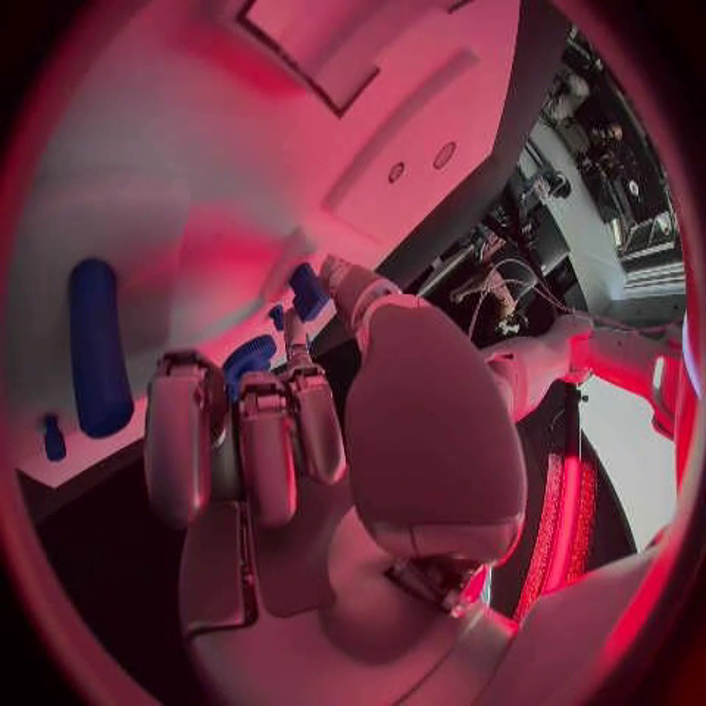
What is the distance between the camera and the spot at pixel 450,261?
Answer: Around 134 centimeters.
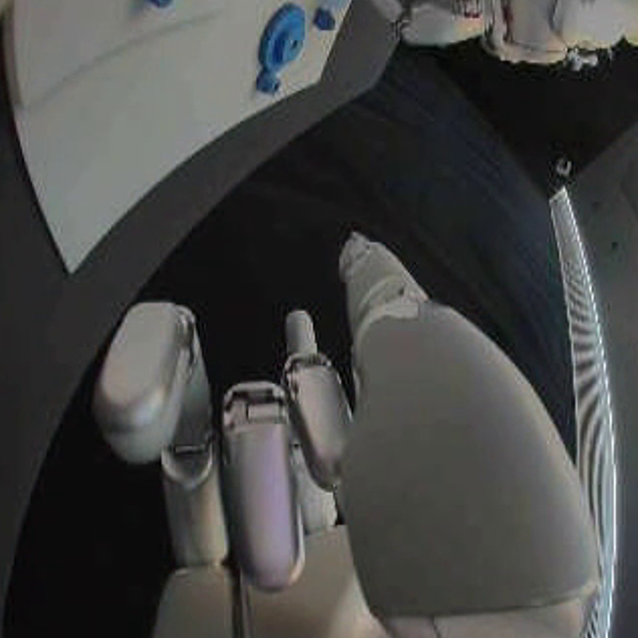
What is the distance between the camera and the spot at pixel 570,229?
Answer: Around 176 centimeters.
